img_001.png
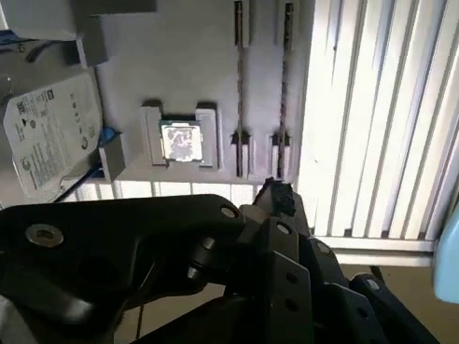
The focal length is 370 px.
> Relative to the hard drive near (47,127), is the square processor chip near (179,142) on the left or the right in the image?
right
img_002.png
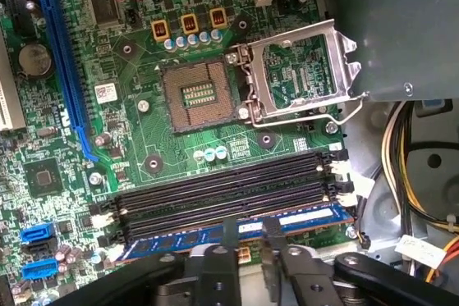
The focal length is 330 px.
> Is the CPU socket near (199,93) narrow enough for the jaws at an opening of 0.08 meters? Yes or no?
Yes.
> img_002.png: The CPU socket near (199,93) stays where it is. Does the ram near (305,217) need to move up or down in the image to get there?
up
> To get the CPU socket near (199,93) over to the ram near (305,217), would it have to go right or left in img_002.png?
right
